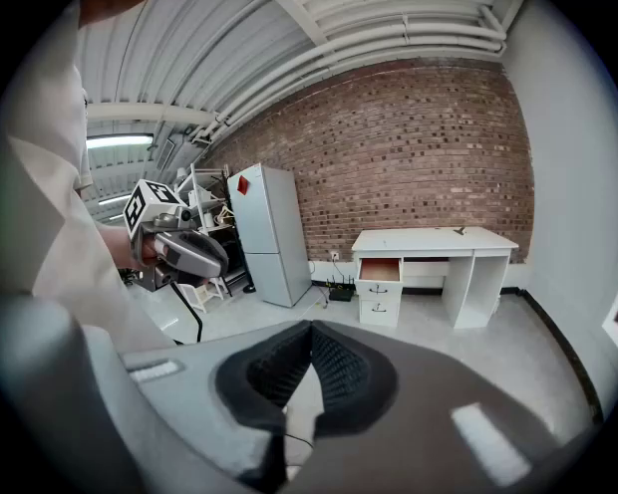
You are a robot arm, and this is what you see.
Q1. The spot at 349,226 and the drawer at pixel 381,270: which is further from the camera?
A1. the spot at 349,226

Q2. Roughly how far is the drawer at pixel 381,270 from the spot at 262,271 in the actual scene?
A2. 1.23 meters

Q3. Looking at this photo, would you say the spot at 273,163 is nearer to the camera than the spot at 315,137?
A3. no

